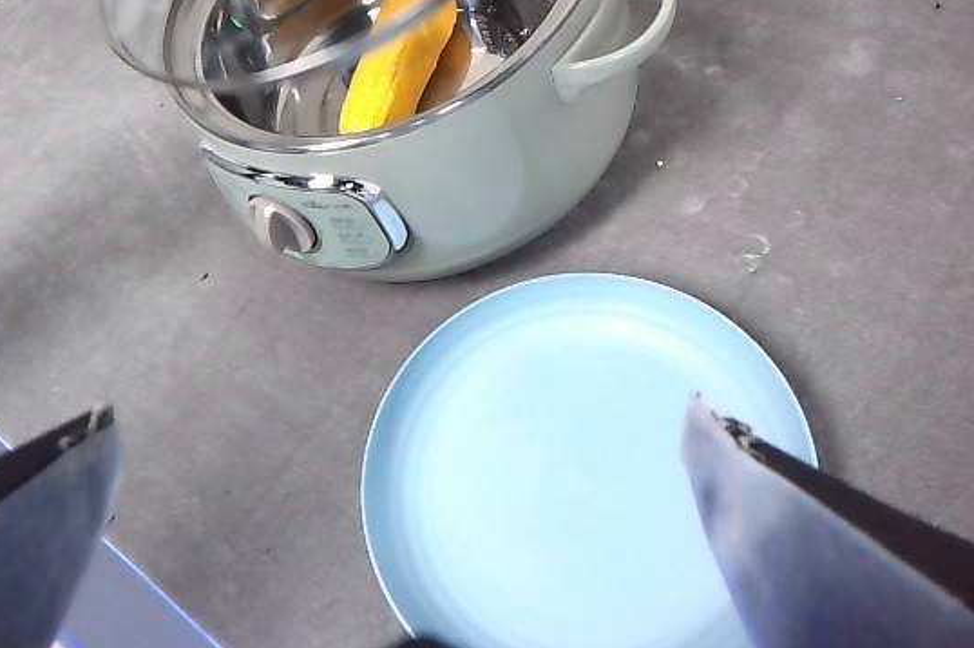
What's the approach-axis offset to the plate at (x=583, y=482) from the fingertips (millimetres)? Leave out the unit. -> 202
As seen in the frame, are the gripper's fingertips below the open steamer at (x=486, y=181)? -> yes
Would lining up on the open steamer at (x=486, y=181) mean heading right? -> yes
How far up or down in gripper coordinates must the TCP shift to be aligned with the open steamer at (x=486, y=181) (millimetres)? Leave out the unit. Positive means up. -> -27
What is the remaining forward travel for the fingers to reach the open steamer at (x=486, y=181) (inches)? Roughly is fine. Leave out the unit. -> 10
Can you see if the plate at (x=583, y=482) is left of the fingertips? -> no
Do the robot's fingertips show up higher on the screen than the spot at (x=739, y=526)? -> yes
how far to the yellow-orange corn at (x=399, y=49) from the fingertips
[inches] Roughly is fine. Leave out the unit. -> 14
